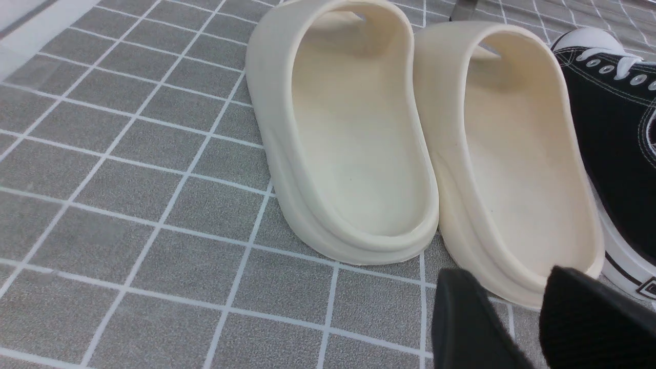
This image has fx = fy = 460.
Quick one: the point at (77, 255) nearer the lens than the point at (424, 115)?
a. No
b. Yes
b
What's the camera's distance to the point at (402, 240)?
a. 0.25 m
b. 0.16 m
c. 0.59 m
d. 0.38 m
a
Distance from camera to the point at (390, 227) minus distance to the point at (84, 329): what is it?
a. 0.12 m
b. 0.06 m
b
